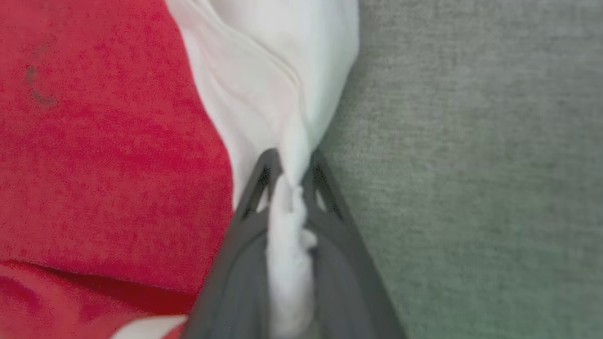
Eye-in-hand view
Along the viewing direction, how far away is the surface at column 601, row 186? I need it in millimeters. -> It's roughly 99 millimeters from the lens.
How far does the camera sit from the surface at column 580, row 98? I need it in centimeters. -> It's about 10.1 centimeters away.
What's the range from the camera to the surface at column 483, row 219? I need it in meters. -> Looks like 0.102 meters.
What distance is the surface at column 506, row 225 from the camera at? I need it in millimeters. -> I'd estimate 101 millimeters.
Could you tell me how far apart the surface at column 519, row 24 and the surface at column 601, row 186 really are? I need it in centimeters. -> About 4.6 centimeters.
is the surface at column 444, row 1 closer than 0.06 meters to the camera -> No
